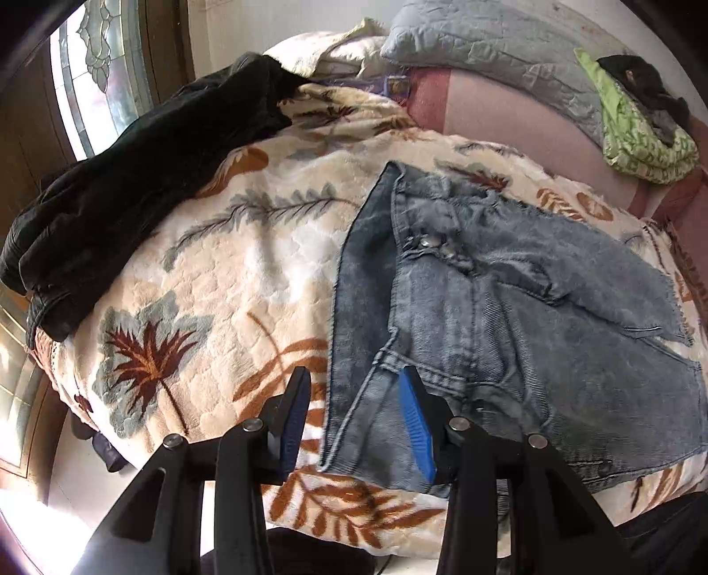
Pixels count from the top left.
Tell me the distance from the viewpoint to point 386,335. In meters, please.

About 0.188 meters from the camera.

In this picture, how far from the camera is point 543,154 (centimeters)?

I'd say 47.2 centimeters.

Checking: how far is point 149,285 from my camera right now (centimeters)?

Depth: 21.2 centimeters.

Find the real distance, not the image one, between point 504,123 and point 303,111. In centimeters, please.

I get 47.3 centimeters.

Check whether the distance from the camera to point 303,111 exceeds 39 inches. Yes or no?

No.

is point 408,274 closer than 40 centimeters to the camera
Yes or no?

Yes.

